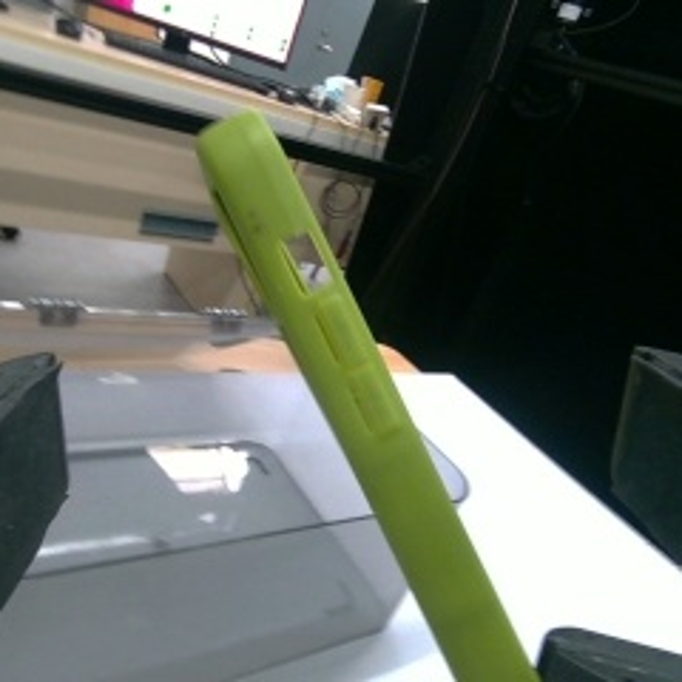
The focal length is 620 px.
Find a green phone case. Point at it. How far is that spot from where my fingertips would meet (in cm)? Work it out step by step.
Where the fingertips would meet: at (329, 381), depth ≈ 11.4 cm
Green phone case: at (265, 211), depth ≈ 11.1 cm
Forward = object depth - fingertip depth = 11.1 - 11.4 = -0.3 cm
Right of the fingertips ≈ -1.2 cm
Down from the fingertips ≈ -3.1 cm
Straight-line distance = √(forward² + right² + down²) = √((-0.3)² + (-1.2)² + (-3.1)²) = 3.3 cm
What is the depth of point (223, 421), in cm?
43.7
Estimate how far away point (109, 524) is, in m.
0.336
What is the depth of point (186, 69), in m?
1.552
